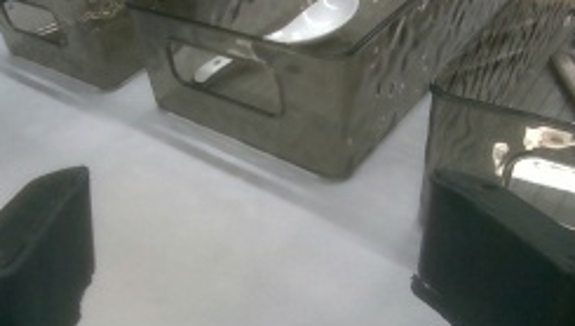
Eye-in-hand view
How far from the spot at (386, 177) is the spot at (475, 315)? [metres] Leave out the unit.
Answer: 0.195
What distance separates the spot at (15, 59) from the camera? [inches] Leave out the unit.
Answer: 16.5
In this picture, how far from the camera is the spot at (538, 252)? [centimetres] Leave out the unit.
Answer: 7.5
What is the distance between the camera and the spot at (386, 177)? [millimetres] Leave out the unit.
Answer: 280
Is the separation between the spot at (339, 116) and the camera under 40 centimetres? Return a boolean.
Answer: True
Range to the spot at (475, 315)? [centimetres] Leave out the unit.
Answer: 8.8
